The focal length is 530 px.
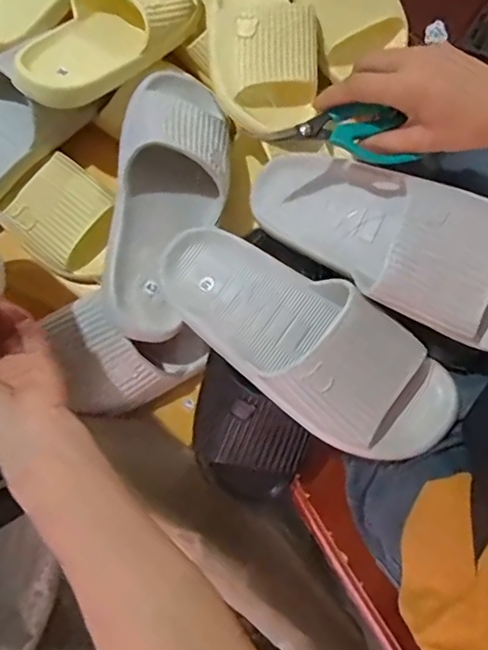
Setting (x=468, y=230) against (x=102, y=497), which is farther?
(x=468, y=230)

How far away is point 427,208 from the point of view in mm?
405

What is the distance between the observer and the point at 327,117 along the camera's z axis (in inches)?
15.97

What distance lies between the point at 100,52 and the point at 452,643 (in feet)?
1.954

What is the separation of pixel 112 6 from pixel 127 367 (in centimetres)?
39.2

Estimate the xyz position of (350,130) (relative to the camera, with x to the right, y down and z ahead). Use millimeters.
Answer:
(85, -155, 406)

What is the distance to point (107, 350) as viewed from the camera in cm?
49.5

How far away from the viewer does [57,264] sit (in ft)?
1.856

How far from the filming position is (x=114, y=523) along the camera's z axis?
0.332 metres

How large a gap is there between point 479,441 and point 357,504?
13.1cm

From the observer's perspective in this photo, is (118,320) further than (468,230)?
Yes

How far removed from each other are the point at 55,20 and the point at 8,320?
36.4 centimetres

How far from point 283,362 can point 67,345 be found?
0.691 feet

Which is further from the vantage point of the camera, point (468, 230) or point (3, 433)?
point (468, 230)

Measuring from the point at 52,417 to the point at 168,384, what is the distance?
0.181m

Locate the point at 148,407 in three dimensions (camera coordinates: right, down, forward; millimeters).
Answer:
(-94, 80, 550)

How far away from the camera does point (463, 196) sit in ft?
1.353

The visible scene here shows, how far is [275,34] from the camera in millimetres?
482

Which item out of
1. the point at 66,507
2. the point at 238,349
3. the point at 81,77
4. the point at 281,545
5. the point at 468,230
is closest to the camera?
the point at 66,507

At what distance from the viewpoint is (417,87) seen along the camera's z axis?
14.17 inches

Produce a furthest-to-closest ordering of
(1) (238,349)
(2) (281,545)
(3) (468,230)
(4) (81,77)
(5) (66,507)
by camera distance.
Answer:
(2) (281,545) > (4) (81,77) > (1) (238,349) > (3) (468,230) > (5) (66,507)

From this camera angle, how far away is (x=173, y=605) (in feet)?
1.022

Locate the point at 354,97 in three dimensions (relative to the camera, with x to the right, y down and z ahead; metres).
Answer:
(0.084, -0.173, 0.386)
